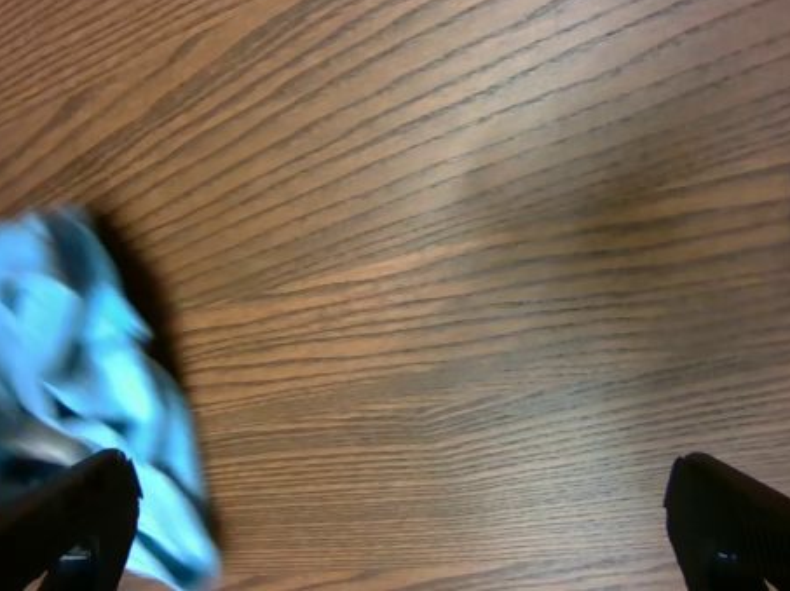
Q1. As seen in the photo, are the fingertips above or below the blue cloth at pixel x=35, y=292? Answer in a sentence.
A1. The fingertips appear below the blue cloth at pixel x=35, y=292 in the photo.

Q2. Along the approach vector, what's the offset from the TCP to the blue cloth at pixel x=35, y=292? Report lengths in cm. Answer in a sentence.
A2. In the pointing direction, the distance still to close between the jaws and the blue cloth at pixel x=35, y=292 is 16 centimeters.

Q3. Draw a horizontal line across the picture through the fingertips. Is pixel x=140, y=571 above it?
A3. No.

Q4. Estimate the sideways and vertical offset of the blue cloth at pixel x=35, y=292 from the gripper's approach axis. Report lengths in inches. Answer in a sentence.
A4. The sideways and vertical offset from the gripper's axis to the blue cloth at pixel x=35, y=292 is 7 inches left and 2 inches down.

